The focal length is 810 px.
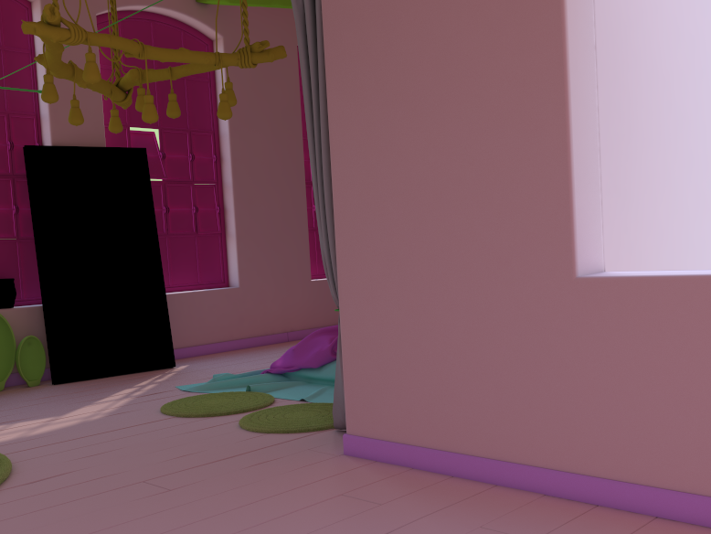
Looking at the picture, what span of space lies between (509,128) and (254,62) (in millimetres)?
2742

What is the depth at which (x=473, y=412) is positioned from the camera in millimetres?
3657

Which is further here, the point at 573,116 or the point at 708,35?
the point at 708,35

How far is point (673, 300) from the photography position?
296 centimetres

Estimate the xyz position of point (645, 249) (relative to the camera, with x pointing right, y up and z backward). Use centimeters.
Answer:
(140, 9, -385)

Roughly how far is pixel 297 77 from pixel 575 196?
285 inches

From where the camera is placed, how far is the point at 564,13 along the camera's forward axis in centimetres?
323

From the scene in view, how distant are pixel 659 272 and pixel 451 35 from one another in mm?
1391

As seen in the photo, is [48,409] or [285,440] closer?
[285,440]

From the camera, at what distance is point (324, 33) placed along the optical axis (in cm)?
421

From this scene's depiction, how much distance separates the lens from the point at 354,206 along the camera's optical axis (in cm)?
413

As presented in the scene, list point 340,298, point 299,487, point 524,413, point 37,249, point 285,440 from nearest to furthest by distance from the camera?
point 524,413
point 299,487
point 340,298
point 285,440
point 37,249

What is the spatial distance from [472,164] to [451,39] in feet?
1.86

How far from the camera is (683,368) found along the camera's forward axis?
2942 mm

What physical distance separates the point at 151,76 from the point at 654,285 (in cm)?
428

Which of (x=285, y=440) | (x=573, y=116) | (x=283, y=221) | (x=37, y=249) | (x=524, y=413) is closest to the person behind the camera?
(x=573, y=116)

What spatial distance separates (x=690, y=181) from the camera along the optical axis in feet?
13.9

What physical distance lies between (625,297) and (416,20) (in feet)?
5.31

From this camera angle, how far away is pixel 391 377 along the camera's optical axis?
13.2 feet

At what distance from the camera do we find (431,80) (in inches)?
147

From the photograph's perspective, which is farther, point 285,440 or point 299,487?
point 285,440

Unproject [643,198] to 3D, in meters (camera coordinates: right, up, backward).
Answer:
(1.39, 0.33, -3.84)

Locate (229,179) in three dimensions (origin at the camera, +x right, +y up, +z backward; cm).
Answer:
(-142, 99, -934)
